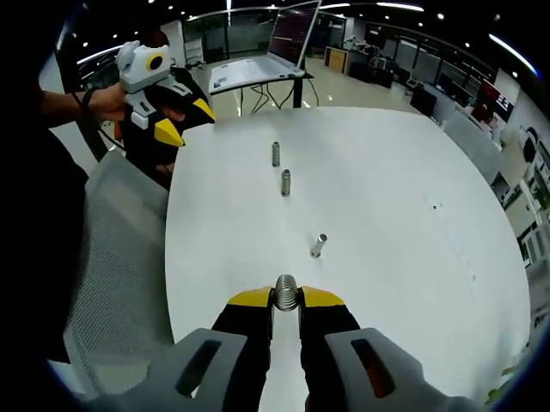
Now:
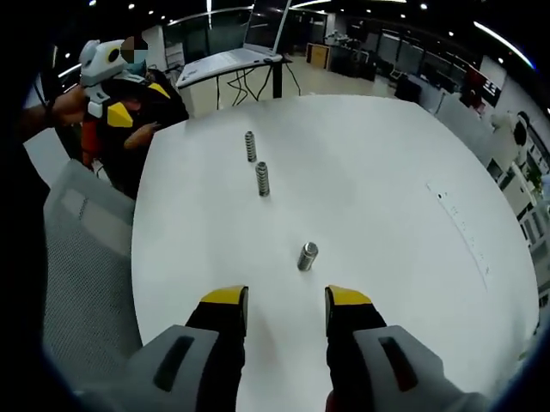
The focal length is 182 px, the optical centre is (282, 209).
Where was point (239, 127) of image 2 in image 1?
[264, 134]
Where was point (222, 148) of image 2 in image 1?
[249, 152]
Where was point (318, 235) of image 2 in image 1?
[327, 231]
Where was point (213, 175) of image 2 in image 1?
[242, 176]
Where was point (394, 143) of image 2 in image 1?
[399, 157]
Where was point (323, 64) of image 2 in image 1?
[341, 69]
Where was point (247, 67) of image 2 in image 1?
[273, 80]
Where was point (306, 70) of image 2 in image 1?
[324, 74]
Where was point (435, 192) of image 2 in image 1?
[432, 203]
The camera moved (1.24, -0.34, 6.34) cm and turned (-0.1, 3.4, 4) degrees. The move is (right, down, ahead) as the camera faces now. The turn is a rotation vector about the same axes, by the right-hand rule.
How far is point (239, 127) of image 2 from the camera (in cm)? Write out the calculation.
Same point in image 1: (264, 134)
Lens distortion: too large to triangulate
Depth: about 38.9 cm
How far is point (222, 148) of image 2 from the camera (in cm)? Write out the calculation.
Same point in image 1: (249, 152)
Lens distortion: too large to triangulate
Depth: about 34.2 cm
